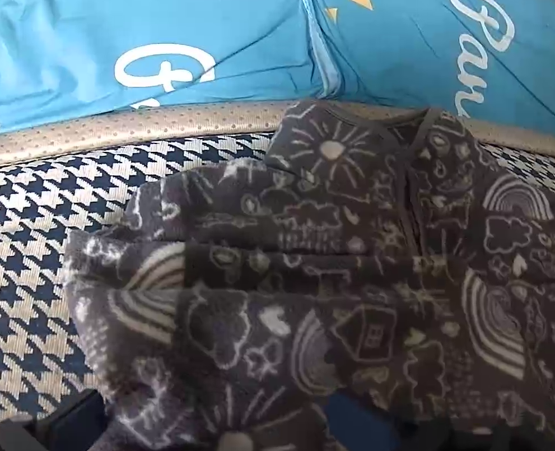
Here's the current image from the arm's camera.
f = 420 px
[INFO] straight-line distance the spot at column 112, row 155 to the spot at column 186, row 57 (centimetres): 9.7
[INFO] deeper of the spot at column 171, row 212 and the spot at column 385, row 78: spot at column 385, row 78
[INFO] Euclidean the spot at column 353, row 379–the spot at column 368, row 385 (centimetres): 0.8
